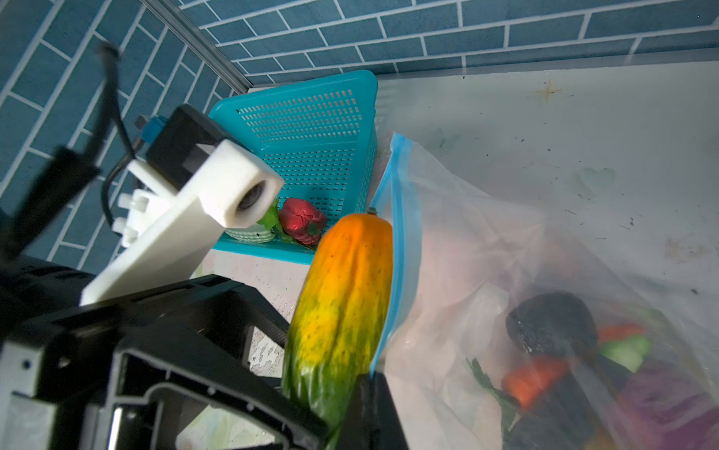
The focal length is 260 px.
What's the camera's distance to the red pepper @ (301, 221)?

roughly 40cm

What's the depth to the spot at pixel (253, 14)?

roughly 51cm

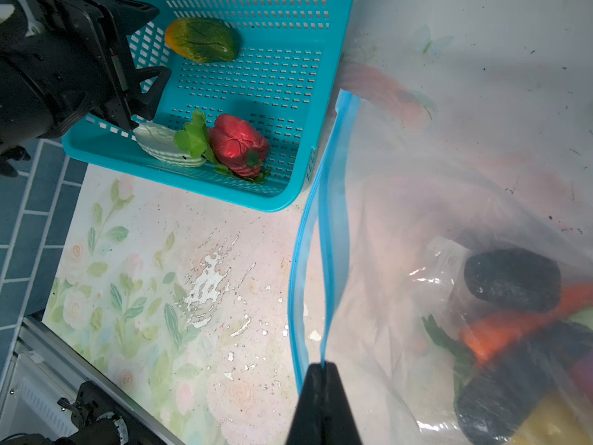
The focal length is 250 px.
What's the camera's distance to the red pepper @ (239, 145)?

roughly 31cm

What's the depth to the spot at pixel (93, 69)?

roughly 23cm

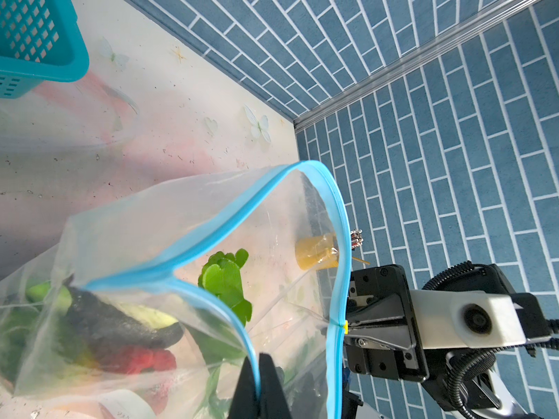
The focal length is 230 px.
What's the camera's distance to the spot at pixel (0, 164)?

roughly 23cm

What's the depth to the spot at pixel (370, 169)?

roughly 78cm

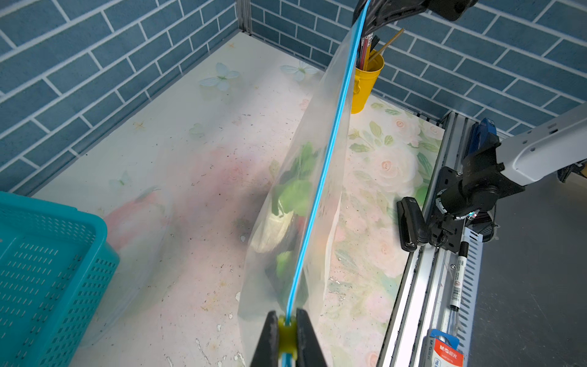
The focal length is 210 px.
What's the camera's distance to the yellow slider @ (287, 333)?

roughly 8cm

What's the depth to the spot at pixel (184, 232)?

roughly 40cm

